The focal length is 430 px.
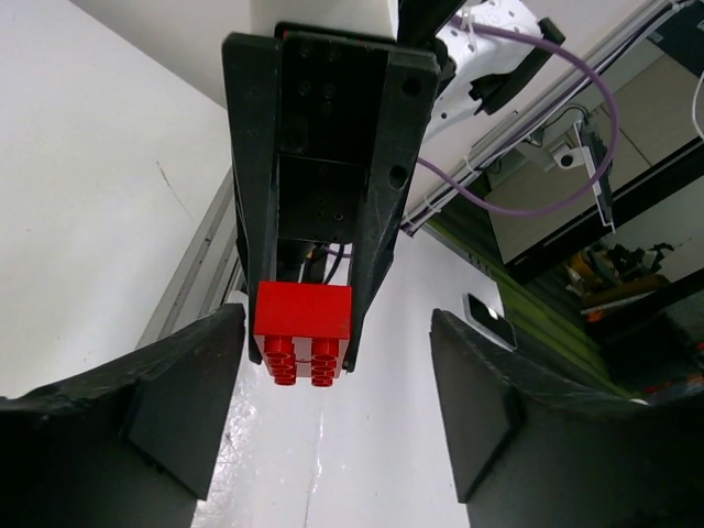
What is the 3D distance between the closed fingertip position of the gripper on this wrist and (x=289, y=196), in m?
0.08

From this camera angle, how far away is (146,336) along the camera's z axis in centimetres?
42.7

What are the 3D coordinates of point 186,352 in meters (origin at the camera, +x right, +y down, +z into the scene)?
(-0.038, 0.020, 0.099)

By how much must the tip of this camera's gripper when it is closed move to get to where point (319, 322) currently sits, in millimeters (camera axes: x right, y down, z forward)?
(-5, 1, -7)

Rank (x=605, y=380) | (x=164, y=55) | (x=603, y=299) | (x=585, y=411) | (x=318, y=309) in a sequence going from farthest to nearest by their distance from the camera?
(x=603, y=299) → (x=605, y=380) → (x=164, y=55) → (x=318, y=309) → (x=585, y=411)

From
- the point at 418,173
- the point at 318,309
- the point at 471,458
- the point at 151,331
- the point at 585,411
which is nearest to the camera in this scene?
the point at 585,411

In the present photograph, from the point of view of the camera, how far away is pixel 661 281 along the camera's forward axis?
4.01 m

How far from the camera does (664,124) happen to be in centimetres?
298.2

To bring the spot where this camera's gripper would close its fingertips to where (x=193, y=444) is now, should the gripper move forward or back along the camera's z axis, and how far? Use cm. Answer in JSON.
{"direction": "back", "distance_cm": 4.6}

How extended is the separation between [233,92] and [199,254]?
402 millimetres

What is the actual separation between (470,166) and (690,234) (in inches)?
164.79

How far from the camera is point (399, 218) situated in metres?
0.18

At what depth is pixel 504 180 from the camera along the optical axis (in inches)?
163.55

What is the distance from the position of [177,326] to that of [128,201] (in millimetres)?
165

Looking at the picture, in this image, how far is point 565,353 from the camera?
365.8cm

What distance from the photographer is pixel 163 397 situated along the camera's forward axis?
0.09 meters

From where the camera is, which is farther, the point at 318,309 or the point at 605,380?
the point at 605,380

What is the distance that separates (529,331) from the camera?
342.3 cm

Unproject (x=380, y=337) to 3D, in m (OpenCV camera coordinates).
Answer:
(0.043, 0.105, 0.656)

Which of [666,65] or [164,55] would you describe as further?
[666,65]

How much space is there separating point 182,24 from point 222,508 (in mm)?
693

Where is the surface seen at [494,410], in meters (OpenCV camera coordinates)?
(0.027, 0.027, 0.080)

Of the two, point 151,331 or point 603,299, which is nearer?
point 151,331

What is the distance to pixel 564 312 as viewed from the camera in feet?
13.80

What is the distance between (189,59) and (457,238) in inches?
118.12

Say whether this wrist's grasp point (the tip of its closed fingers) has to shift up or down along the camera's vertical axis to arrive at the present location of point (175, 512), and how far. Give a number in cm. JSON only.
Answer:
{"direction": "down", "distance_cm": 3.7}

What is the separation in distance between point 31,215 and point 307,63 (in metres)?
0.39
